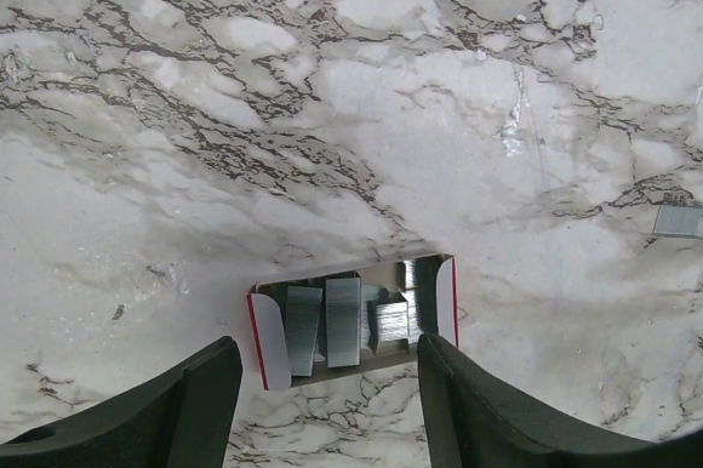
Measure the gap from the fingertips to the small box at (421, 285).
Approx. 4.8 cm
